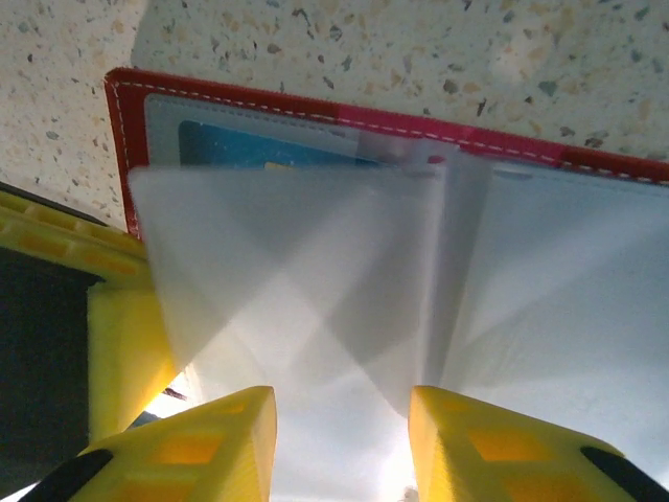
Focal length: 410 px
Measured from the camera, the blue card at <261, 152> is nine centimetres away.
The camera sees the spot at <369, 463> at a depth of twelve centimetres.
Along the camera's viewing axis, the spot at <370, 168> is eight centimetres out.
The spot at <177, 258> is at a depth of eleven centimetres.
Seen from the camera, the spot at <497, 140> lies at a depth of eight centimetres.
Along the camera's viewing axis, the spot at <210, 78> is nine centimetres out.
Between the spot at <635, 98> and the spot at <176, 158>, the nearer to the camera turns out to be the spot at <635, 98>.
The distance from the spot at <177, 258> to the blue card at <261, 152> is four centimetres.
